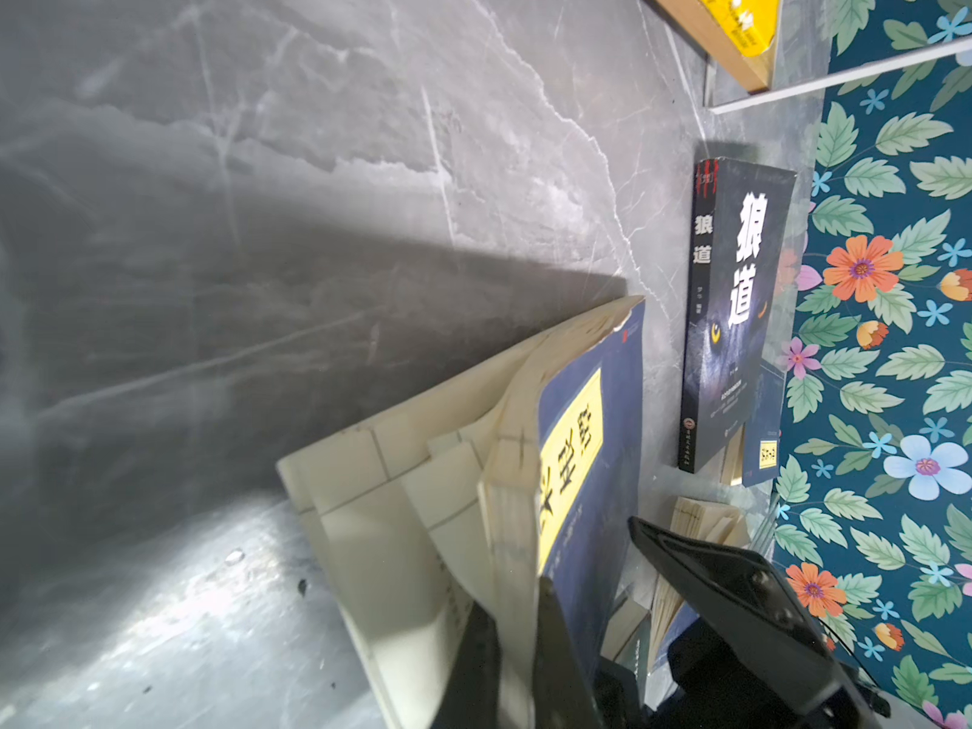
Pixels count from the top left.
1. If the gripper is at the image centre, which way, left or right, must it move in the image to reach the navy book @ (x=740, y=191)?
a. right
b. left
a.
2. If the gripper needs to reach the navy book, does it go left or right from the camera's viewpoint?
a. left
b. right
b.
